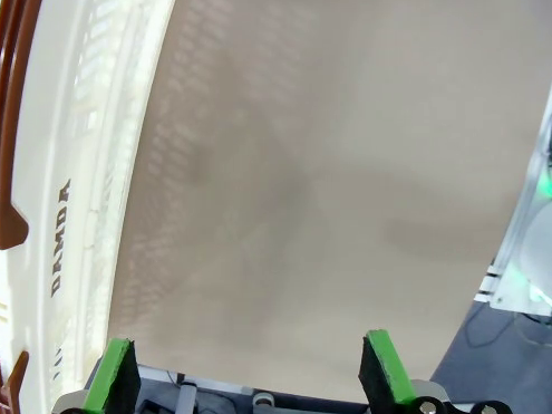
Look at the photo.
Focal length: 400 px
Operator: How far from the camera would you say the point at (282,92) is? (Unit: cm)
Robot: About 31.2cm.
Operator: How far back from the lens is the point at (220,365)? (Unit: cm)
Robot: About 39.5cm.
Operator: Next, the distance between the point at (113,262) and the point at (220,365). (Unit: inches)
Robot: About 6.1in.
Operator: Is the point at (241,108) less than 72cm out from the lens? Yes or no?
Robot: Yes.
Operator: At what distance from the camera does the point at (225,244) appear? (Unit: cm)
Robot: About 35.1cm.
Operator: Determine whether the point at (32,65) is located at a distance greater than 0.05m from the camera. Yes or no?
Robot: Yes.
